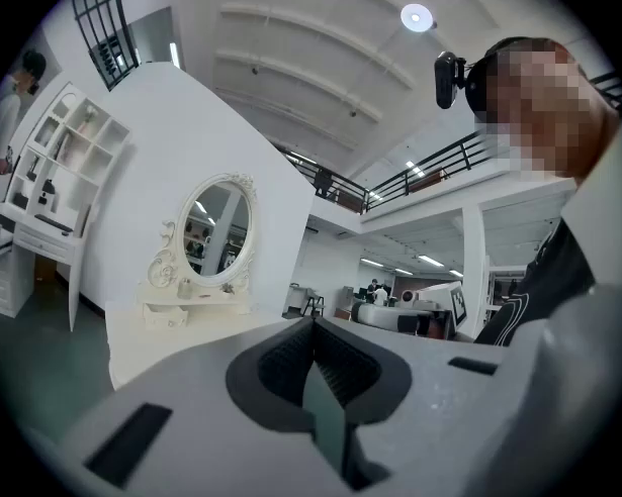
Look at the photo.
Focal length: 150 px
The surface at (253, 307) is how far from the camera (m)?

Around 0.960 m.

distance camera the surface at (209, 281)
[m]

It's roughly 0.762 m from the lens.

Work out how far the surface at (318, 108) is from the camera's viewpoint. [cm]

Somewhere near 375.0 cm.

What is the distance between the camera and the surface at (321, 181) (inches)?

142.3 in or so.

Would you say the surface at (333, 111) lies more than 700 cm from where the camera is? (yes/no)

No.

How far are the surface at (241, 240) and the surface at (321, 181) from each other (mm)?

Around 3175 mm.

